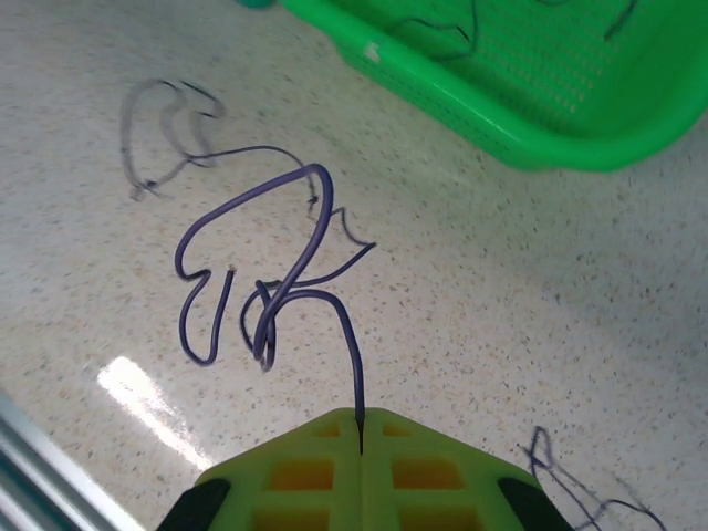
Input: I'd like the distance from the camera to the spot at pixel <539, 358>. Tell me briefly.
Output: Roughly 11.1 inches from the viewpoint.
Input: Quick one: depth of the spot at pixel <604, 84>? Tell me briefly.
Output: Roughly 12.1 inches.
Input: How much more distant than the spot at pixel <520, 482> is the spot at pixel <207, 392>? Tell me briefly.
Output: I'd say 9.3 inches.
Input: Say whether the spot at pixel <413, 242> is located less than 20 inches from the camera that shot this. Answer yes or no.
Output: yes
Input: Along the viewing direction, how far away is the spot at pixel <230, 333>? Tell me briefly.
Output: The camera is 12.0 inches from the spot at pixel <230, 333>.
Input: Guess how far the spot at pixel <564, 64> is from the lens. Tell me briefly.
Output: Its depth is about 12.4 inches.
